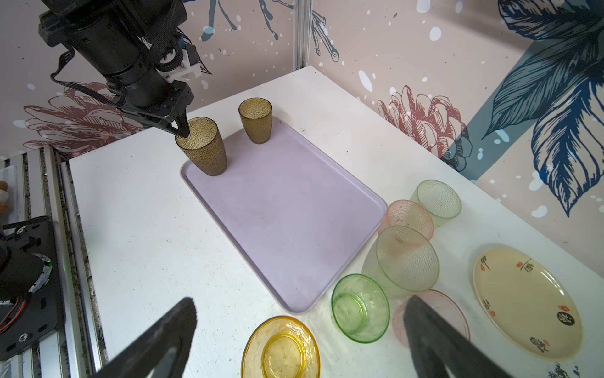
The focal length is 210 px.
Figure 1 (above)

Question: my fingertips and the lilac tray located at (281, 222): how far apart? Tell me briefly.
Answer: 31.7 cm, roughly.

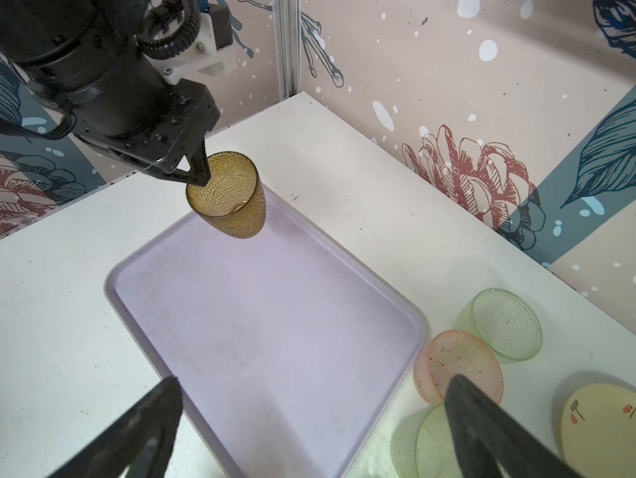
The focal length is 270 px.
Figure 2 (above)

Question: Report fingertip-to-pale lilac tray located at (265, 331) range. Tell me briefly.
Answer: About 27.4 cm straight-line.

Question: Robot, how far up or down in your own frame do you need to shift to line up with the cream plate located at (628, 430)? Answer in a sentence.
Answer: You need 23.5 cm down.

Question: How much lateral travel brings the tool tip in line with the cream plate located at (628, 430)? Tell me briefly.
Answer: Probably 35.8 cm to the right.

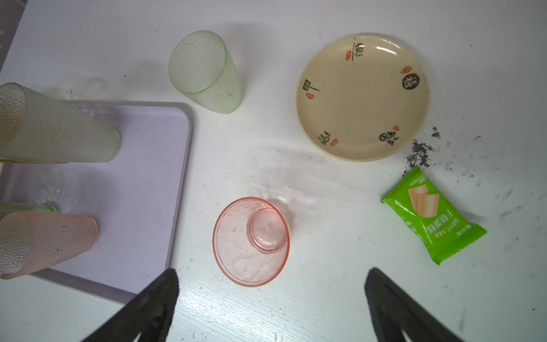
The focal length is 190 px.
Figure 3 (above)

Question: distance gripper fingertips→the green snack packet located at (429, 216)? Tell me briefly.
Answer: roughly 19.2 cm

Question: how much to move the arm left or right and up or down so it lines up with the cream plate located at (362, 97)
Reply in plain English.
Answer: 11.7 cm to the right and 5.2 cm up to line up with the cream plate located at (362, 97).

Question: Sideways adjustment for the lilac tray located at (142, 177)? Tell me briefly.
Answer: About 20.1 cm to the left, I think.

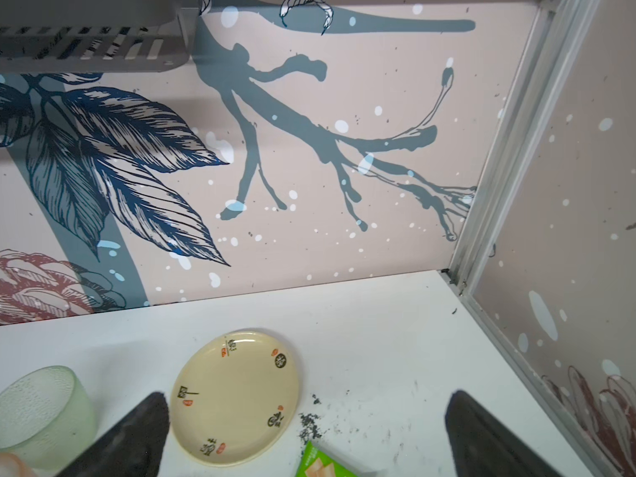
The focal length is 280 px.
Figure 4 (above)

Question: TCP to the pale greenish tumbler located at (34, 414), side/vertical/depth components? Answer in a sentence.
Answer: 28.0 cm to the left, 19.0 cm down and 12.5 cm forward to get there.

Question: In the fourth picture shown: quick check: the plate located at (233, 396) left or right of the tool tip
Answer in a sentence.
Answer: That's left.

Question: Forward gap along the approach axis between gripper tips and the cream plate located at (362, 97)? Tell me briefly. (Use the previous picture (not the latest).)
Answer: Looks like 19.3 cm.

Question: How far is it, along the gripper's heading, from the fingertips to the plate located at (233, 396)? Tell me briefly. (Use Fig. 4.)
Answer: 16.8 cm forward.

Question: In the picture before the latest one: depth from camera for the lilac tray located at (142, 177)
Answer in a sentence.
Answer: I'd estimate 29.9 cm.

